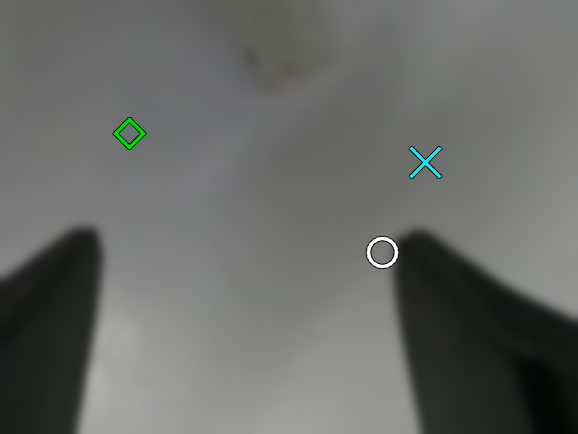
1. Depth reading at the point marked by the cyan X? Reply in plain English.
Maybe 21.7cm.
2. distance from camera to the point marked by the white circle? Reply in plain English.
22.1cm from the camera.
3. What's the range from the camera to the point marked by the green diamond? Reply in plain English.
About 20.3cm from the camera.
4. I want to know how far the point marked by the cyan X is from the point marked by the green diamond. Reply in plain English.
The distance is about 8.5cm.
